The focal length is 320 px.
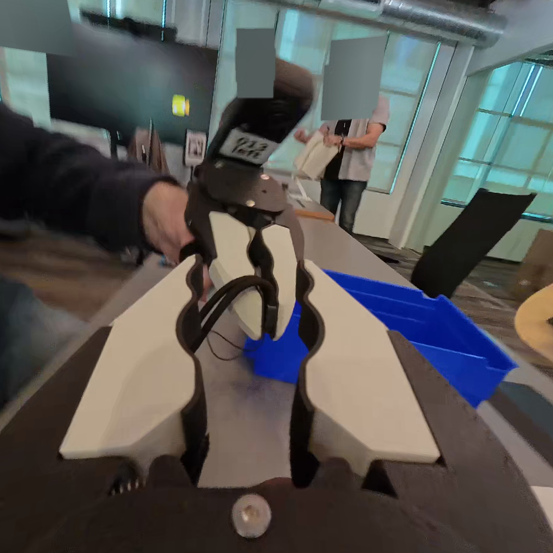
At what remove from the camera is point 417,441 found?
2.57 inches

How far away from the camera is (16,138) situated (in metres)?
0.35

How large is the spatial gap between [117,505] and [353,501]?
1.45 inches

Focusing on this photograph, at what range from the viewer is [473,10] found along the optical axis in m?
4.09

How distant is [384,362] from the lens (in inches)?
3.29

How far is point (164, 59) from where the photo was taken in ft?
10.64

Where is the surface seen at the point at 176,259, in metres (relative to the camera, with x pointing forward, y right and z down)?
(0.306, -0.098, -0.015)

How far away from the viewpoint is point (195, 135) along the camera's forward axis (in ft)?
9.60

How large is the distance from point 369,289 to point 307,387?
20.23 inches

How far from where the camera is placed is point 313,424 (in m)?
0.07

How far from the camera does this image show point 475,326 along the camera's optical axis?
45.4 cm

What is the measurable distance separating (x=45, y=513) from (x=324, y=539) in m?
0.04

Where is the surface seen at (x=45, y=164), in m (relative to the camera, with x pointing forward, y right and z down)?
(0.356, -0.266, -0.127)

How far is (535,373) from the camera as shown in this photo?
59.7 centimetres

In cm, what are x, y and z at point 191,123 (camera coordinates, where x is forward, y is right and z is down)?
(344.4, -92.1, -159.7)
